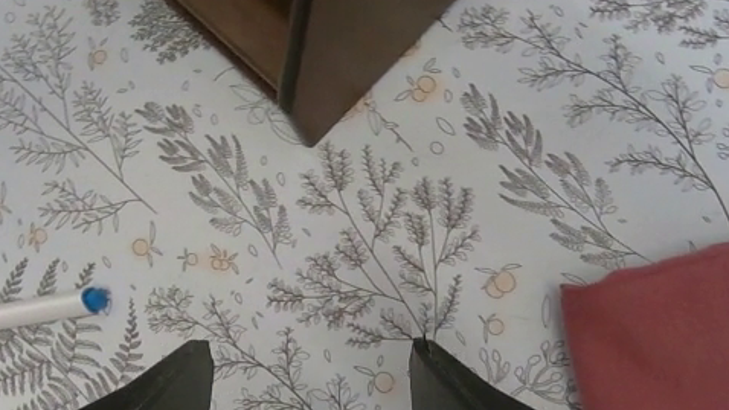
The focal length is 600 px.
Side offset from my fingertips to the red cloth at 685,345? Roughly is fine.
right by 14 cm
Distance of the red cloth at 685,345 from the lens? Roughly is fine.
22 cm
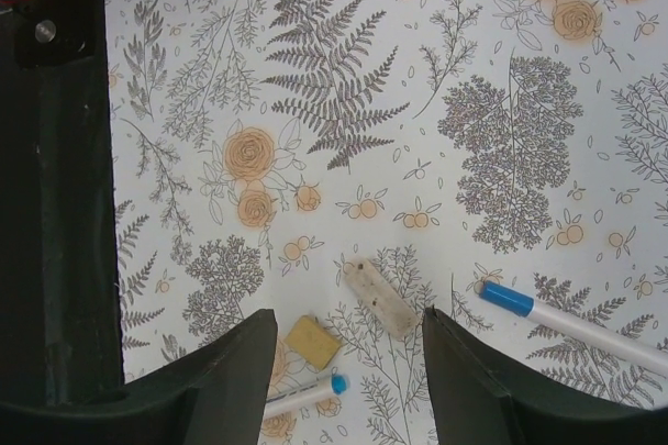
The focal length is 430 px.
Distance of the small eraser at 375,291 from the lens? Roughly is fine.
28 cm
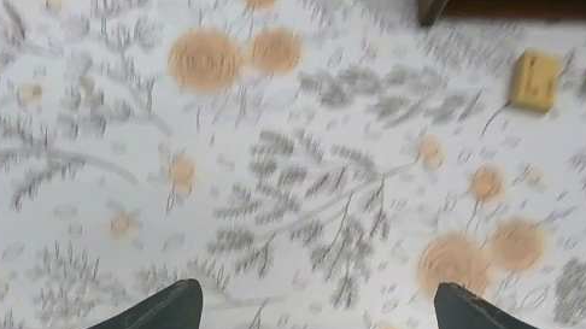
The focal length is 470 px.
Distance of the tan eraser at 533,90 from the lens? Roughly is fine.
27 cm
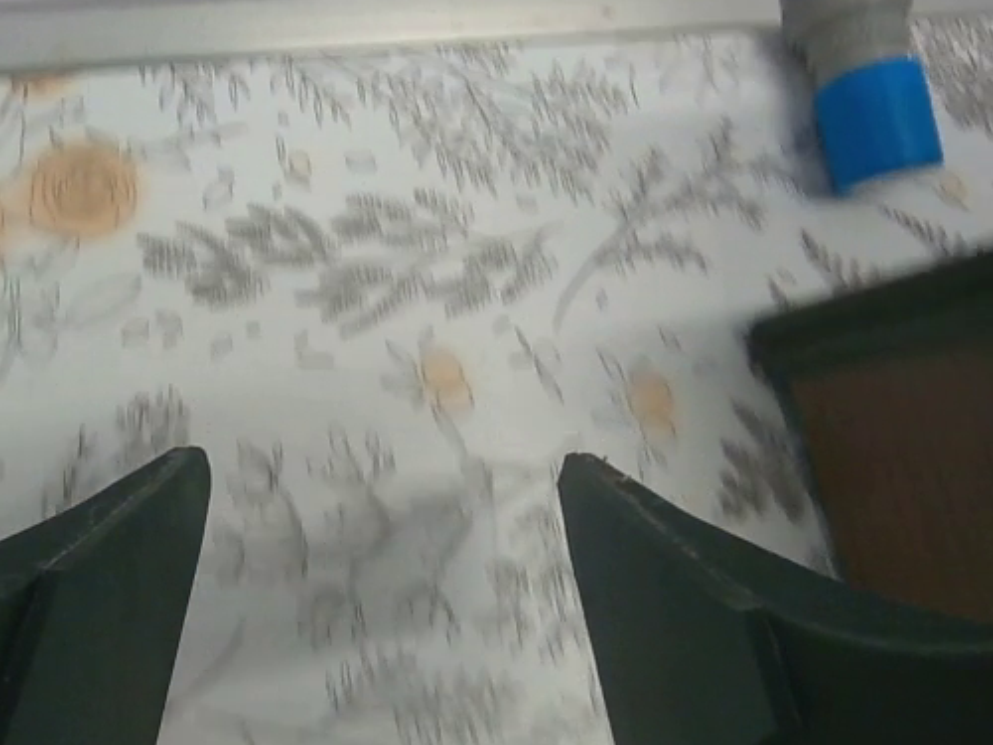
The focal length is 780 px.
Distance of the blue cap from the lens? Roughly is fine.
22 cm
